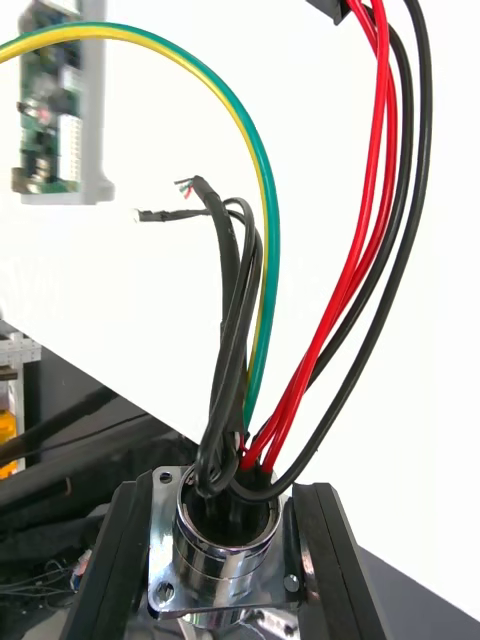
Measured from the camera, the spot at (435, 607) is 29 centimeters away.
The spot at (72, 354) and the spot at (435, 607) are 59 centimeters apart.
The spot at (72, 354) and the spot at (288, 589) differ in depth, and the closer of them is the spot at (288, 589).
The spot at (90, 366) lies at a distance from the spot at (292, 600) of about 60 centimeters.
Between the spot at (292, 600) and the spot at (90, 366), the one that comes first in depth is the spot at (292, 600).
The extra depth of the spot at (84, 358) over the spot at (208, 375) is 20 centimeters.
